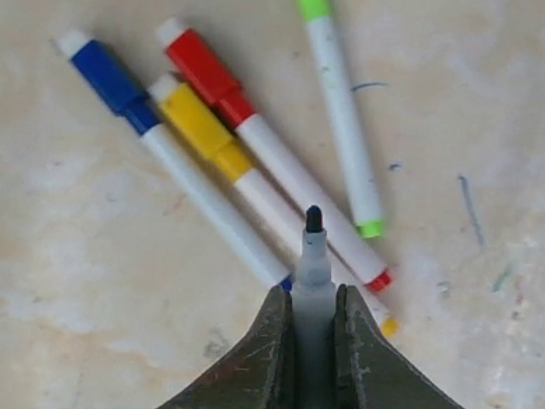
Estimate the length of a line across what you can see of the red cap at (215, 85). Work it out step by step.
Physical span ≈ 3.3 cm
Endpoints: (176, 38), (244, 119)
Span in pixels = √((244 - 176)² + (119 - 38)²) = 106 px
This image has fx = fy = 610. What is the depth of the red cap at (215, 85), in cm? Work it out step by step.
Depth = focal length × physical span / span in pixels = 610 × 3.3 / 106 = 19.0 cm
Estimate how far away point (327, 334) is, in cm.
11.8
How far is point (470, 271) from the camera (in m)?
0.20
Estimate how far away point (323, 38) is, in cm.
19.0
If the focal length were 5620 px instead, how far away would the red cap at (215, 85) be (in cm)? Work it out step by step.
Depth = focal length × physical span / span in pixels = 5620 × 3.3 / 106 = 175.0 cm
